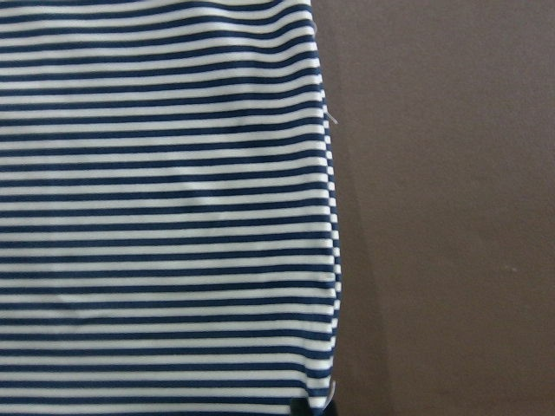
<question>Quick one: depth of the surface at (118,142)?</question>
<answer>6.9 inches</answer>
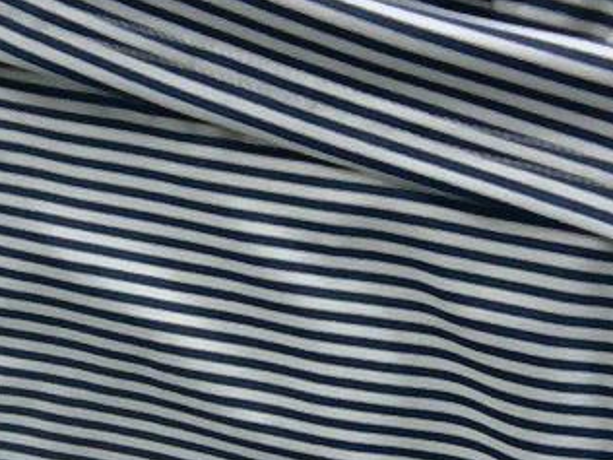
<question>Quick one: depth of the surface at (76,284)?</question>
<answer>10.8 inches</answer>
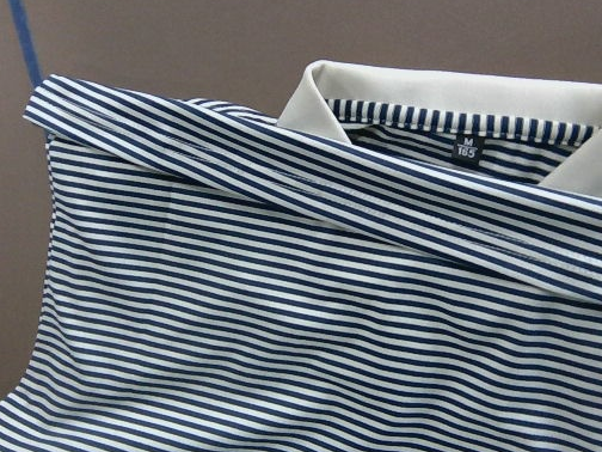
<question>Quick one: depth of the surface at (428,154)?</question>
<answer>11.3 inches</answer>
